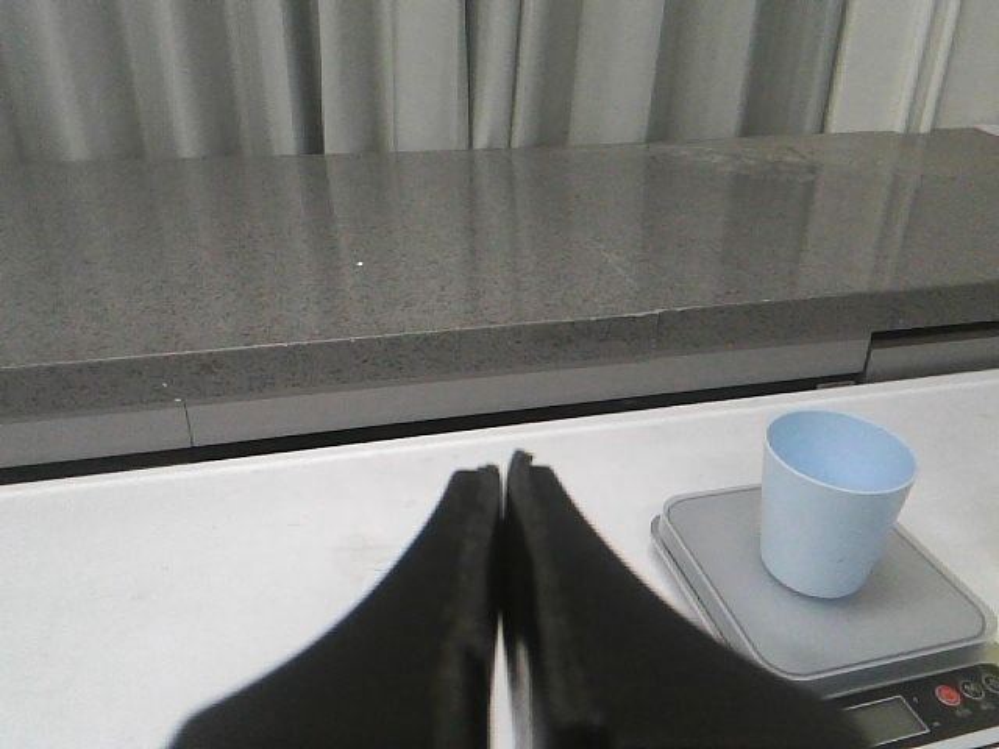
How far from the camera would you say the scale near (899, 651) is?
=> roughly 389mm
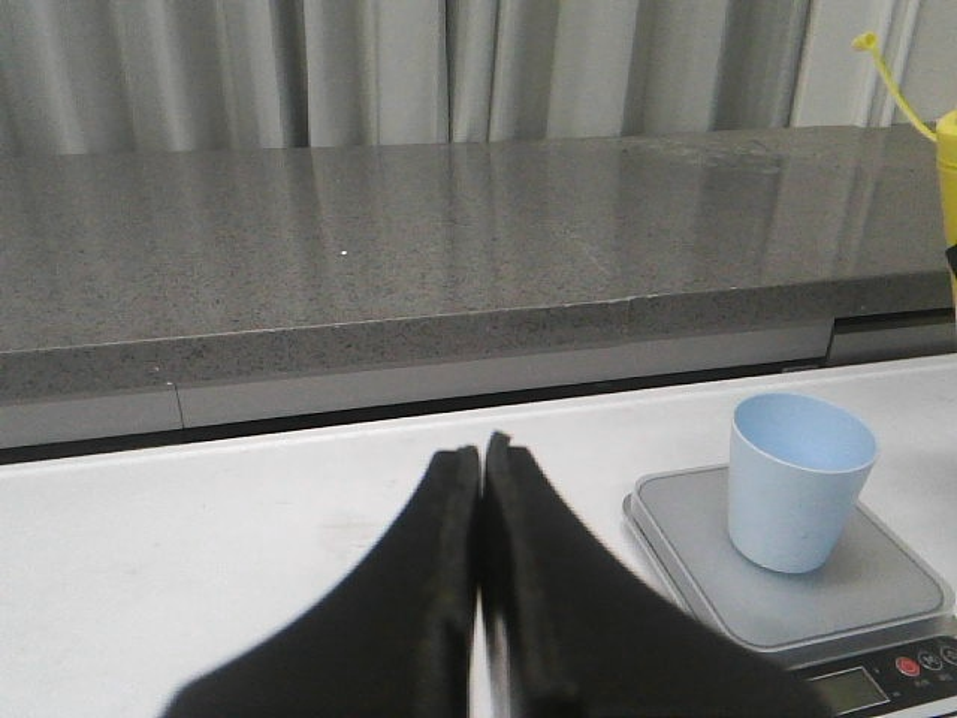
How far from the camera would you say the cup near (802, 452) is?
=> roughly 429mm
